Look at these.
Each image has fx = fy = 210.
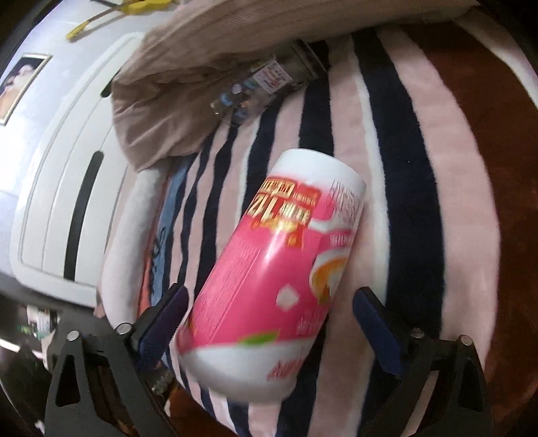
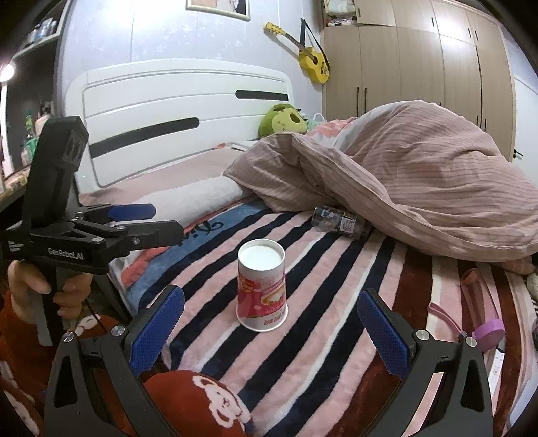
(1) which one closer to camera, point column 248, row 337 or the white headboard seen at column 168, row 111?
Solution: Point column 248, row 337.
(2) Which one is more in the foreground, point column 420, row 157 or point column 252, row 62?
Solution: Should be point column 420, row 157.
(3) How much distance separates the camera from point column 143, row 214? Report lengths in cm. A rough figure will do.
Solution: That's 21 cm.
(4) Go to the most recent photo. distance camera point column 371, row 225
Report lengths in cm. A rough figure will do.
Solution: I'd estimate 53 cm.
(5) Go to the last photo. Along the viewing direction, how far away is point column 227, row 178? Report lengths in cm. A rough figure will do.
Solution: 62 cm, roughly.
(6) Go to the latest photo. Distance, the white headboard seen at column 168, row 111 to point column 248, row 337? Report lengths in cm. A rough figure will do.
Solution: That's roughly 91 cm.
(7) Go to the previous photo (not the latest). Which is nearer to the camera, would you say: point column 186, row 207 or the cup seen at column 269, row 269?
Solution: The cup seen at column 269, row 269 is in front.
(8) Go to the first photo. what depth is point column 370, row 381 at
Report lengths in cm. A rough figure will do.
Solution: Close to 8 cm.
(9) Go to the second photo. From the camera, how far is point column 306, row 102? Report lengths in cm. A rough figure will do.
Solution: The camera is 171 cm from point column 306, row 102.
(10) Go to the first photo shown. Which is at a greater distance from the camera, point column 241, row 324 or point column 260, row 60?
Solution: The more distant is point column 260, row 60.
